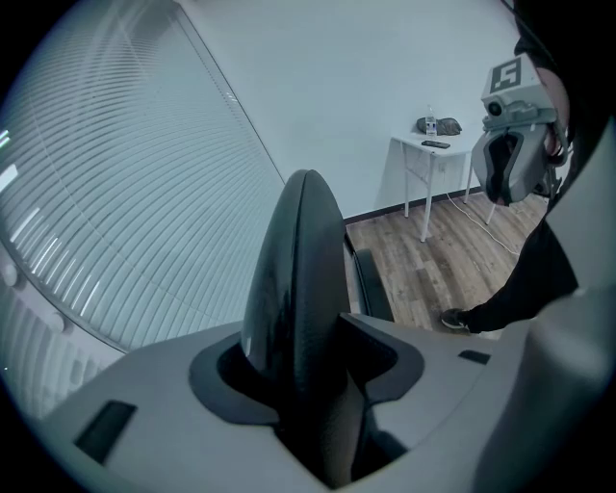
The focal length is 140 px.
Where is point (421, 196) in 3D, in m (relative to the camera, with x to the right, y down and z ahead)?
(1.188, -0.513, 1.263)

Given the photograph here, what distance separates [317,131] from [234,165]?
0.729 meters

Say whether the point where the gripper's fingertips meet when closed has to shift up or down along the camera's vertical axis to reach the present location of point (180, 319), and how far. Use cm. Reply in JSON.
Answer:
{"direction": "down", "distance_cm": 13.4}

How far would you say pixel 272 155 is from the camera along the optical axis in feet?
3.505

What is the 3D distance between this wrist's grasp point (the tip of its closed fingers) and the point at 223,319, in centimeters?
43.7

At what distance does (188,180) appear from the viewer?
14.91 inches

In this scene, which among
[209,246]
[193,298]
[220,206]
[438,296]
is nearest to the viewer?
[193,298]

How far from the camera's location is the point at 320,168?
1.150 m

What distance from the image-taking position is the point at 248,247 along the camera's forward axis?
23.14 inches

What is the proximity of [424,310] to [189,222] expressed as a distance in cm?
127.3

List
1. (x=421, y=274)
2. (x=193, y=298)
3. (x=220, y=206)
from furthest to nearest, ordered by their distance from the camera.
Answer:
(x=421, y=274)
(x=220, y=206)
(x=193, y=298)

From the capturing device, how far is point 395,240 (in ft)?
3.960

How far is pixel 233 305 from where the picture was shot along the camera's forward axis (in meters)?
0.446

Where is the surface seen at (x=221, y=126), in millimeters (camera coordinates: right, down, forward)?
(-434, -601, 547)

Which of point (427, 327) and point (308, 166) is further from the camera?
point (308, 166)

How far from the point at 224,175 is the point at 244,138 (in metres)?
0.383

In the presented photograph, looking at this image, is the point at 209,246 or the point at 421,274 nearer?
the point at 209,246

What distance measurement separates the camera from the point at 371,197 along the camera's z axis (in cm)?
131.7

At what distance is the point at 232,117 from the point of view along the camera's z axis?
628 millimetres

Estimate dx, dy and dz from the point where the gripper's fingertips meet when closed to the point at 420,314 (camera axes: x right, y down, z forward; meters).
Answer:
(0.706, 0.386, 0.631)

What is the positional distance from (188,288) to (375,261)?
121.7cm

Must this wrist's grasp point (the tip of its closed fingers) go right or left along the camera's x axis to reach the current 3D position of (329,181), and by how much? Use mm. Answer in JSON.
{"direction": "right", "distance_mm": 184}

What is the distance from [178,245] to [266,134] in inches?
42.06

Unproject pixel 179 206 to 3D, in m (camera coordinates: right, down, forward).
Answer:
(-0.383, -0.116, 0.343)

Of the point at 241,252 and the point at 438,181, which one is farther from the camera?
the point at 438,181

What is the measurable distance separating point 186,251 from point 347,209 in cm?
136.6

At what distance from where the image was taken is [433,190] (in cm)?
119.6
